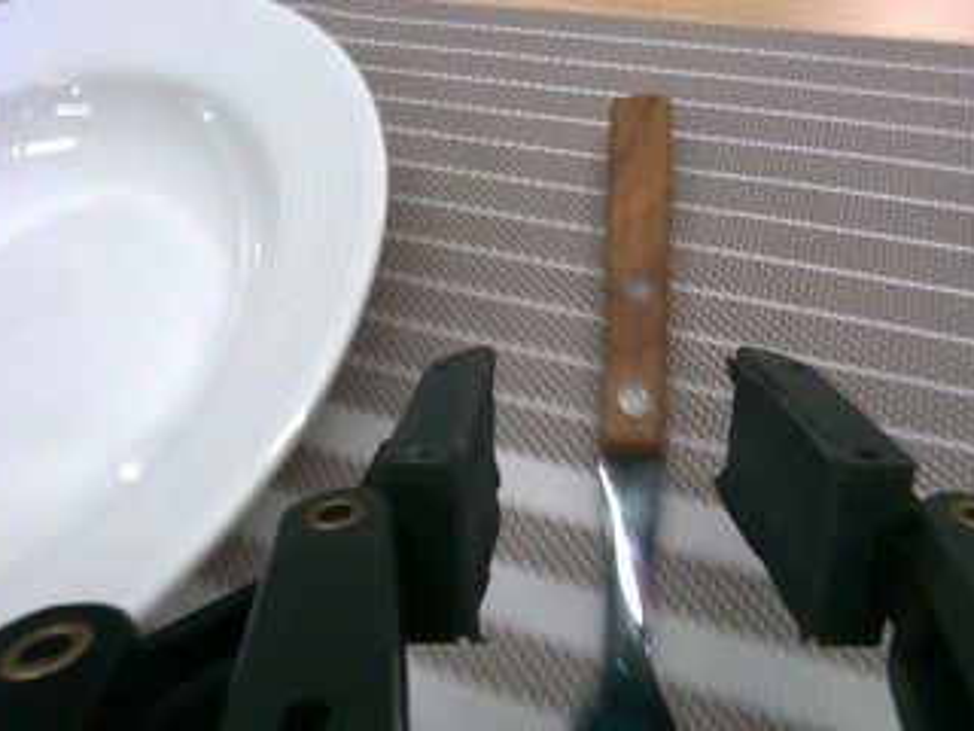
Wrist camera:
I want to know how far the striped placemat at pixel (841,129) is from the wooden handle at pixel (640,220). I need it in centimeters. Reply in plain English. Measured in 3D, the distance from the striped placemat at pixel (841,129) to the wooden handle at pixel (640,220) is 6.6cm.
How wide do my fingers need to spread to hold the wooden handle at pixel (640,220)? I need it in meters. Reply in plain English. The physical width of the wooden handle at pixel (640,220) comes out to 0.013m.
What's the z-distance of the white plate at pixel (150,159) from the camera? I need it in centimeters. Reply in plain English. The z-distance from the camera to the white plate at pixel (150,159) is 19.0cm.
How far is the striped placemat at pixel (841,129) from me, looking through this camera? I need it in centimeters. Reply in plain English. In this image, the depth of the striped placemat at pixel (841,129) is roughly 17.6cm.
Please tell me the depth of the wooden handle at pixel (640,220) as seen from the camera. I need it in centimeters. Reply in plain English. The z-distance from the camera to the wooden handle at pixel (640,220) is 15.8cm.
